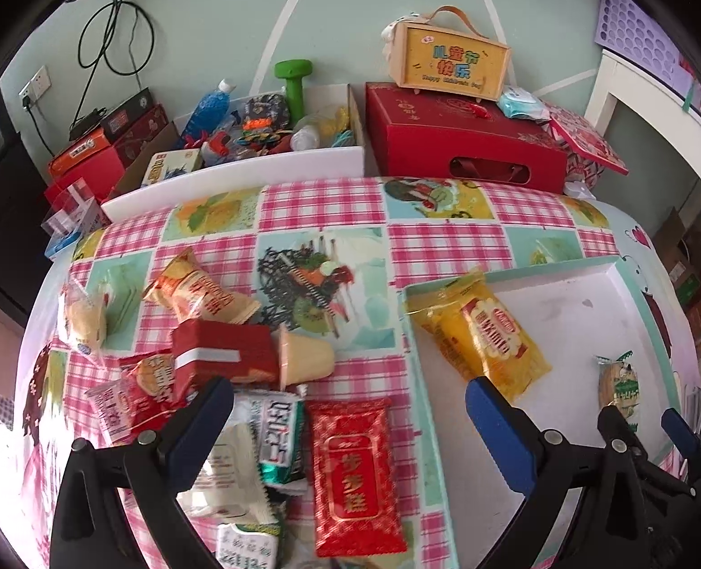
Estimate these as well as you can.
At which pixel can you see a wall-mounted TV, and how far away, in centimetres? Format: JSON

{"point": null, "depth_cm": null}

From where the camera is, is the red gift box located at (462, 138) the more distant one compared to the surface at (242, 88)? Format: JSON

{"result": false}

Point to a yellow bread packet, then give the depth in centimetres. Format: JSON

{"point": [489, 341], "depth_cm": 15.6}

Nearer to camera: the cream cup, or the surface at (514, 418)? Format: JSON

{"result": "surface at (514, 418)"}

Given the orange packet located at (205, 296) and the surface at (143, 360), return the one closer to the camera. Format: JSON

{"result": "surface at (143, 360)"}

